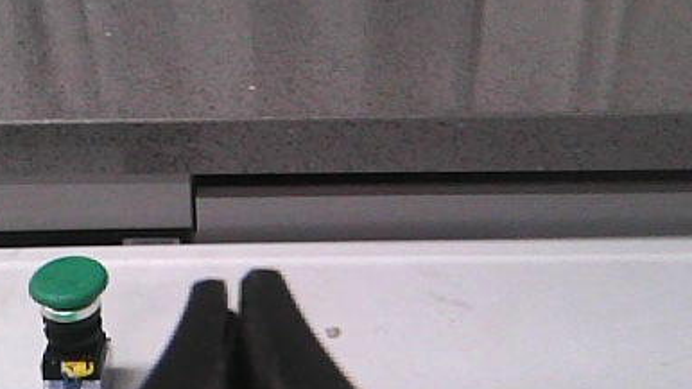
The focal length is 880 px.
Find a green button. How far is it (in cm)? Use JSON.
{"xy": [67, 284], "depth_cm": 42.9}
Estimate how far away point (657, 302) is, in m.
0.53
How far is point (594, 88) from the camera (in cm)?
58.3
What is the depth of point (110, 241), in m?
0.61
